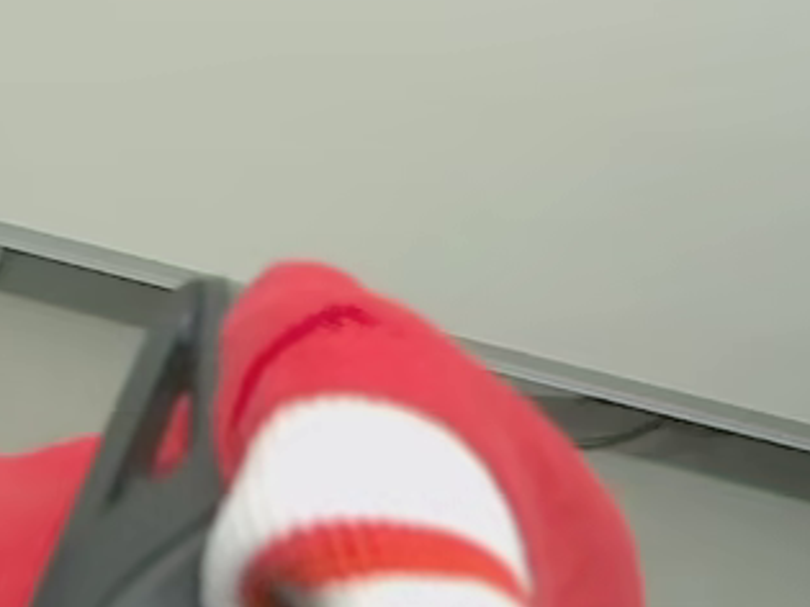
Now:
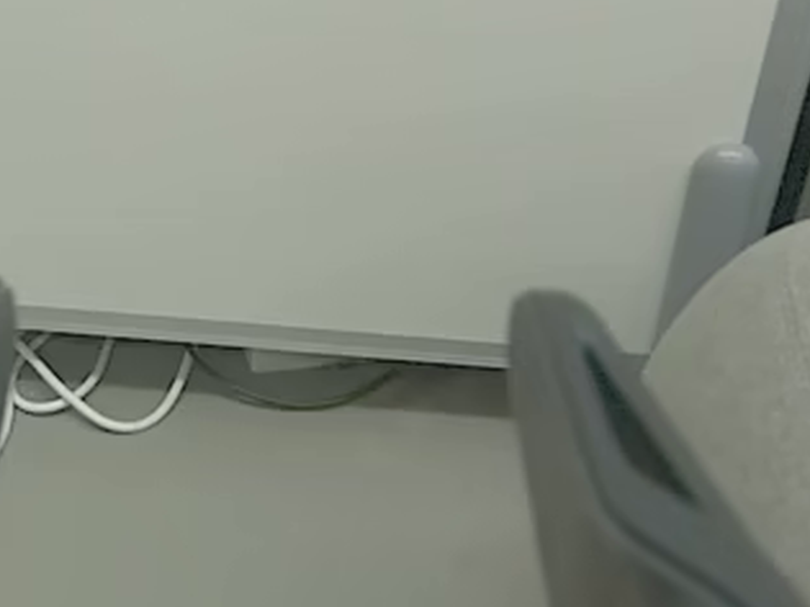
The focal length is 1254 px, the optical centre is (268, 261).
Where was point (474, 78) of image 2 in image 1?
out of view
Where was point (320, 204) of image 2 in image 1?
[616, 238]
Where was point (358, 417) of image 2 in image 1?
[613, 465]
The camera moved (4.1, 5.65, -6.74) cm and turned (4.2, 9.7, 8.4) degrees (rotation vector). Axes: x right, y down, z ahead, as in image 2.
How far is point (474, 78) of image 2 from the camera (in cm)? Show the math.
Same point in image 1: out of view, so can't triangulate
Depth ≈ 73.5 cm
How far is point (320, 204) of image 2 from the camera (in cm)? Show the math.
Same point in image 1: (616, 238)
Lens distortion: small
Corrected for the turn = (616, 238) rotated by (-4.2, -9.7, -8.4) degrees = (396, 295)
Parallax in y = 295 - 204 = 91 px
Pixels from centre = 295 - 261 = 34 px
Depth = (focal length * move down - pixels from centre * move ahead) / parallax = (1254 * 5.65 - 34 * (-6.74)) / 91 = (7085.1 - (-229.16)) / 91 = 7314.26 / 91 = 80.4 cm
